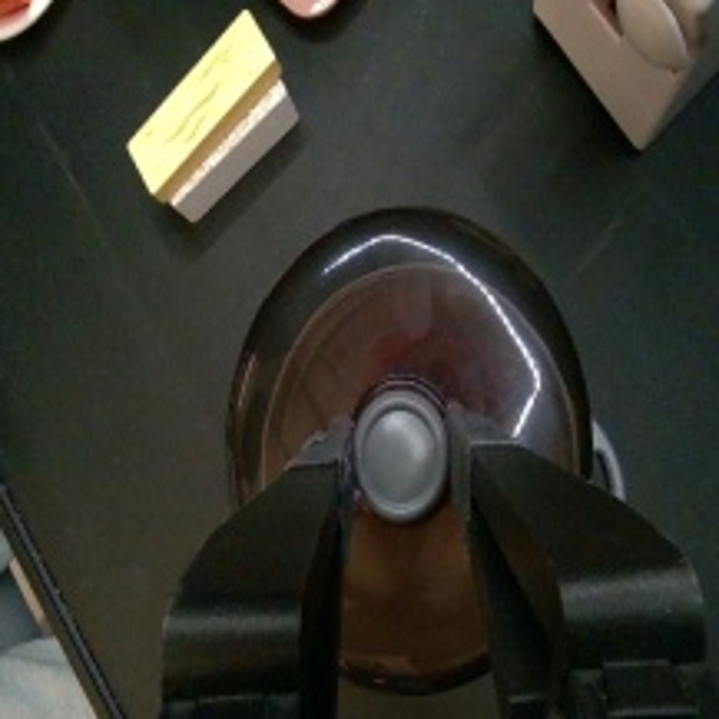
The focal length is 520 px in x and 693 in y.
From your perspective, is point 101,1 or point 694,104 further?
point 101,1

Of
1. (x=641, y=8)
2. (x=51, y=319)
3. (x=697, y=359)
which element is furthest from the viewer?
(x=51, y=319)

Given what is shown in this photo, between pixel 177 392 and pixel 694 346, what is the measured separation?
0.247 metres

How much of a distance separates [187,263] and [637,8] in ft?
0.717

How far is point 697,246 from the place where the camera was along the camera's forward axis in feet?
0.749

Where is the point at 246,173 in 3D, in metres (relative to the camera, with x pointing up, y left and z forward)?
(0.072, 0.058, 0.274)

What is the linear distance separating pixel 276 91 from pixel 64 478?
187 millimetres

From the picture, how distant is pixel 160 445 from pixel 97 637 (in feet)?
0.261

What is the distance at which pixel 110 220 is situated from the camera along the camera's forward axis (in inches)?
11.37

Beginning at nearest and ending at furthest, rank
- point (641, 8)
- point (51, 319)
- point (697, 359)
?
point (641, 8) < point (697, 359) < point (51, 319)

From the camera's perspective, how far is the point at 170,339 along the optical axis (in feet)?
0.900

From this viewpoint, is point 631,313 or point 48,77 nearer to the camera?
point 631,313

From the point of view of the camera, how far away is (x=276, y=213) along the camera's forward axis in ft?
0.883

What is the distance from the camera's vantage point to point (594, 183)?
0.787ft

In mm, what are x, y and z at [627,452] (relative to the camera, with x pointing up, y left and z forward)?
(-31, -119, 225)

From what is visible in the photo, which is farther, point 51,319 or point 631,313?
point 51,319

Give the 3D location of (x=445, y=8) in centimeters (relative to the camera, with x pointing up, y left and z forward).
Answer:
(13.3, -4.4, 26.3)

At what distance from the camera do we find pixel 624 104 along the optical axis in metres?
0.221

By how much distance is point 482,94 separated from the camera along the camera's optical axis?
255 millimetres

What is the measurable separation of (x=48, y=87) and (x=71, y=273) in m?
0.086

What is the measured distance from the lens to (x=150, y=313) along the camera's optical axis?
10.95 inches

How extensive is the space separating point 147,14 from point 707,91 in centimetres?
29.2

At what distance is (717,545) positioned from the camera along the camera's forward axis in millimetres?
214
